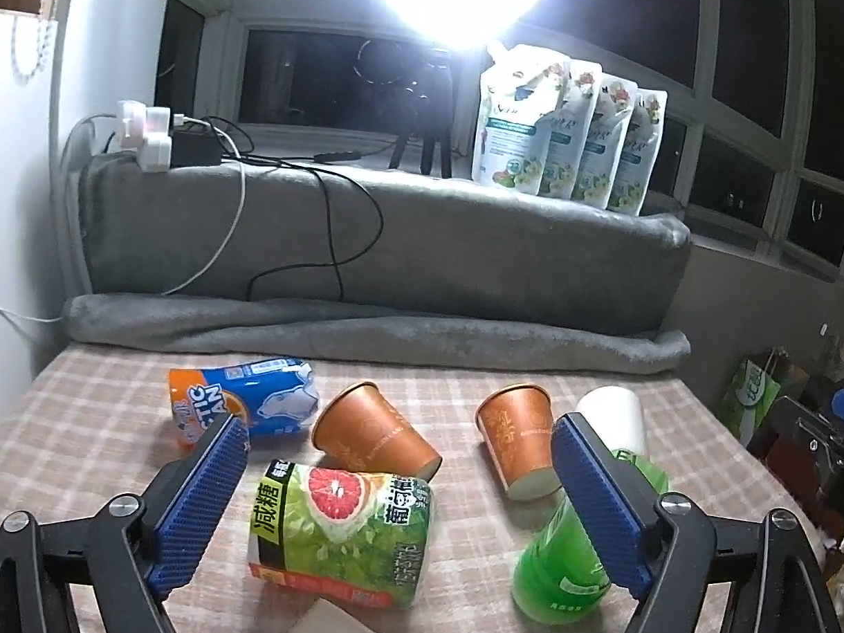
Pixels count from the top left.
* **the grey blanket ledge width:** 7 centimeters.
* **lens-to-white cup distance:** 33 centimeters.
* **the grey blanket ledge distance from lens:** 46 centimeters.
